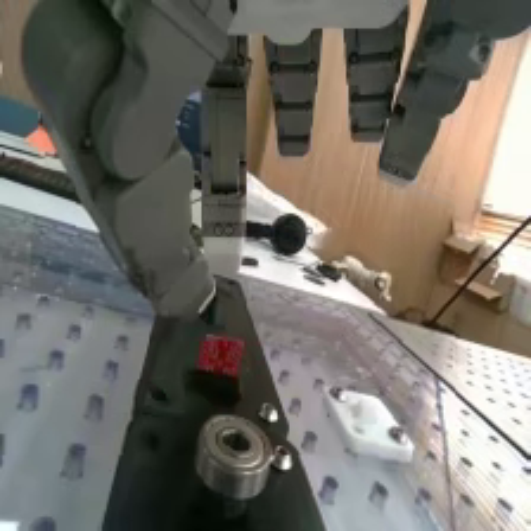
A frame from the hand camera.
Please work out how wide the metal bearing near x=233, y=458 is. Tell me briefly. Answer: roughly 23mm
